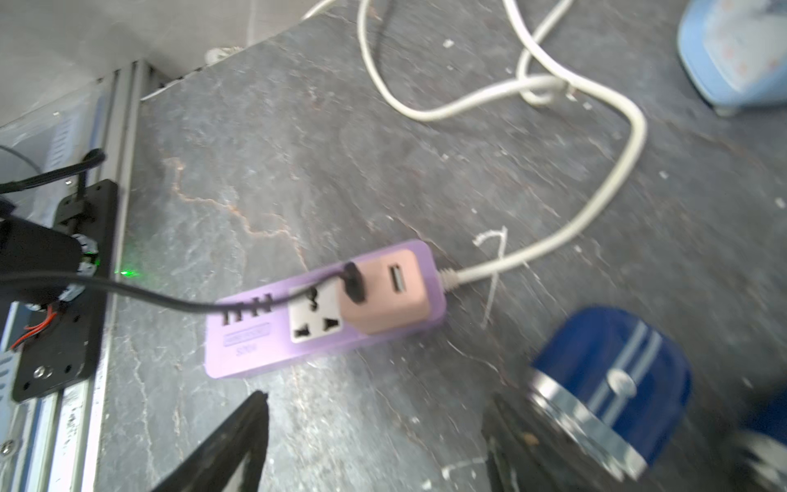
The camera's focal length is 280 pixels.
Which way should the end effector shift to line up with the blue electric shaver located at (609, 383), left or right? Answer in JSON. -> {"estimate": "right"}
What distance along the pointing axis separates the jaws from the blue electric shaver located at (609, 383) in m? Answer in JSON. -> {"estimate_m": 0.028}
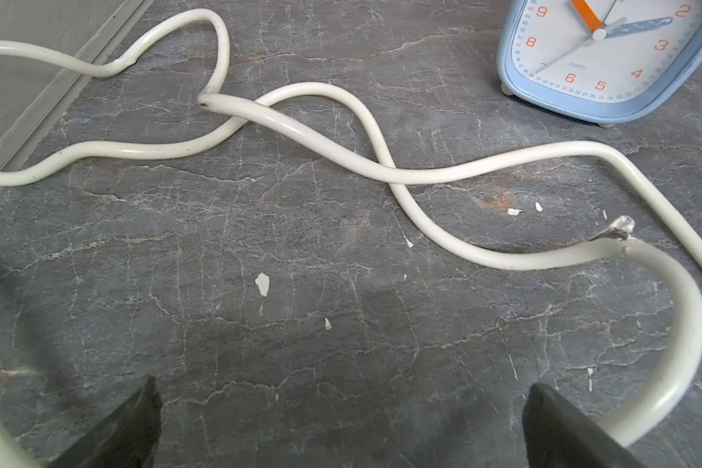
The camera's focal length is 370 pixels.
Which way should the end effector shift to line up with the blue alarm clock located at (617, 13), left or right? Answer in JSON. -> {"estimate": "right"}
What distance along the pointing axis separates the jaws from the blue alarm clock located at (617, 13) in m? Answer in JSON. -> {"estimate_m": 0.146}
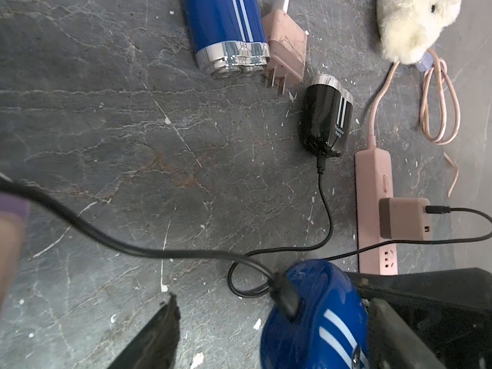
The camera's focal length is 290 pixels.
Which way should the end effector shift to line up with the black shaver located at (325, 115), left or right? Answer in JSON. -> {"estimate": "right"}
What distance along the pointing axis separates the jaws from the black shaver located at (325, 115) in m? Answer in JSON. -> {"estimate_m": 0.188}
